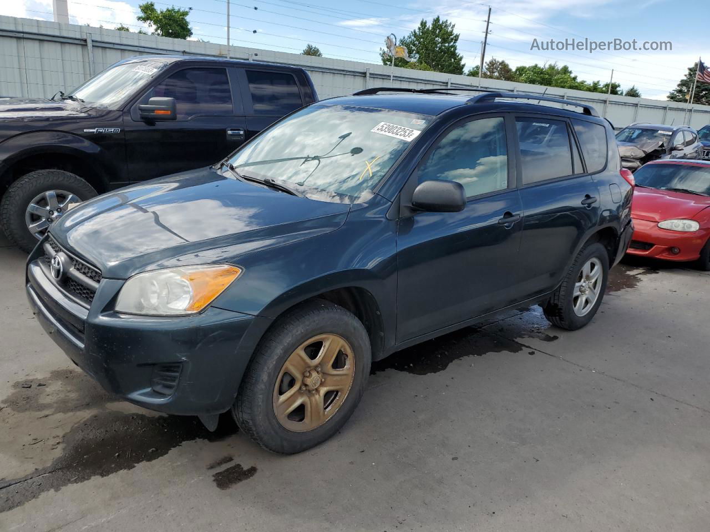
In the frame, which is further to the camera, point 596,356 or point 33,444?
point 596,356

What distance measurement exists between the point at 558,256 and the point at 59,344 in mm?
3332

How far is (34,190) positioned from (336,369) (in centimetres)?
393

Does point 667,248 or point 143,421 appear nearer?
point 143,421

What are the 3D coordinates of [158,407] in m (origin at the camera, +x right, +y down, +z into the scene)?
(-0.84, 0.61, 2.45)

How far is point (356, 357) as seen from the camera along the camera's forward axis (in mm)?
2973

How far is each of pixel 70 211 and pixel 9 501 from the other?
1595 millimetres

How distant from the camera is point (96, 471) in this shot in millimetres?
2643

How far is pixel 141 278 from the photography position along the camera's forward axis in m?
2.43

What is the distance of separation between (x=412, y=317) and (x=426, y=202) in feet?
2.21

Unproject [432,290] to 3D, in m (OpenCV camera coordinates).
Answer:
(0.45, 0.14, 3.29)

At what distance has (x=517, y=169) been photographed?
3.84 metres

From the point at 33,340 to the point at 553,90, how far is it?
2858 cm

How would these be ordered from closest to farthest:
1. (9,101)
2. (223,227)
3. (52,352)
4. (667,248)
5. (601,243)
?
(223,227), (52,352), (601,243), (9,101), (667,248)

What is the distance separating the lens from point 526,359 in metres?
4.23

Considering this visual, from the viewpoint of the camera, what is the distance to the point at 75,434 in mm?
2914

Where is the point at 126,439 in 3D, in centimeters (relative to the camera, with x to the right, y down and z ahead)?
(-116, 88, 290)

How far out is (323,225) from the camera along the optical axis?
111 inches

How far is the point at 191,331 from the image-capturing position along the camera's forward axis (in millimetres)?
2355

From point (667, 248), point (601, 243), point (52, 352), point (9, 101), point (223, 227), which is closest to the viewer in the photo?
point (223, 227)

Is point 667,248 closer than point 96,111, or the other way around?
point 96,111

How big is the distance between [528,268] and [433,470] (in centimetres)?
173

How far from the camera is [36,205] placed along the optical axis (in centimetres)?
534
